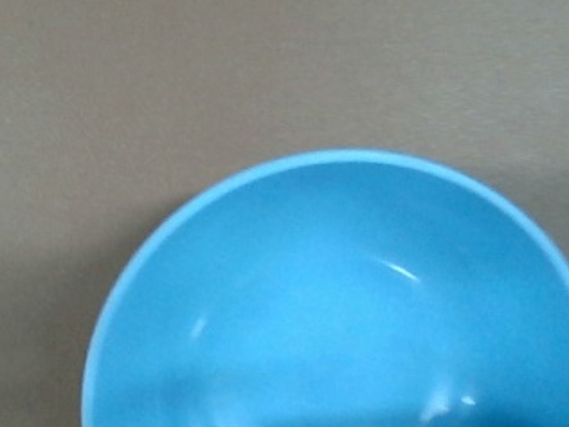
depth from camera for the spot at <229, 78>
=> About 22.9 centimeters from the camera.
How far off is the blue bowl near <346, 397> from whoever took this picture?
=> The blue bowl near <346, 397> sits about 23.2 centimeters away.
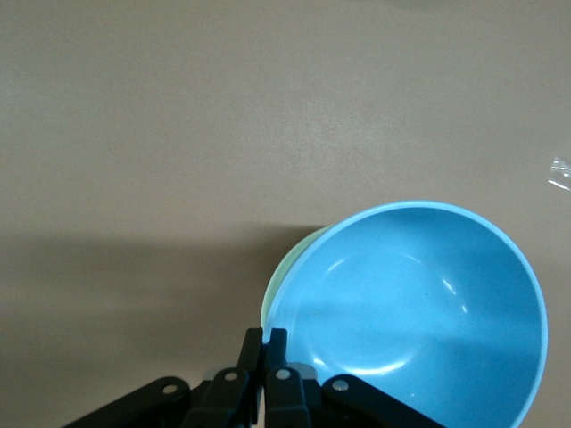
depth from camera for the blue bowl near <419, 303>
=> About 19.5 centimeters from the camera.
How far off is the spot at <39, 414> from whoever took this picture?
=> The spot at <39, 414> sits about 26.2 centimeters away.
